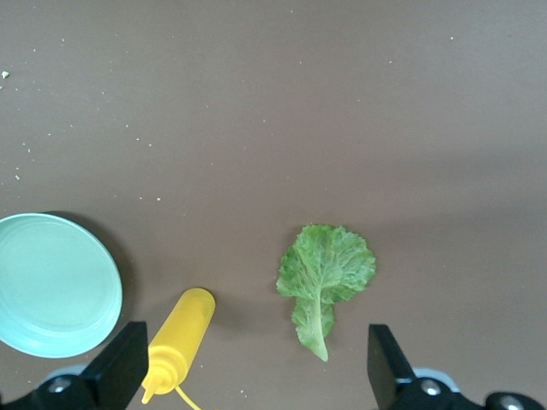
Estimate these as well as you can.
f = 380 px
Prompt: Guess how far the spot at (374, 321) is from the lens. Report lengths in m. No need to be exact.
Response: 0.50

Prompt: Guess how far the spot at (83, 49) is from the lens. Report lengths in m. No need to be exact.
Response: 0.44

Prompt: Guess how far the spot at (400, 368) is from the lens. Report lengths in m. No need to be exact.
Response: 0.11

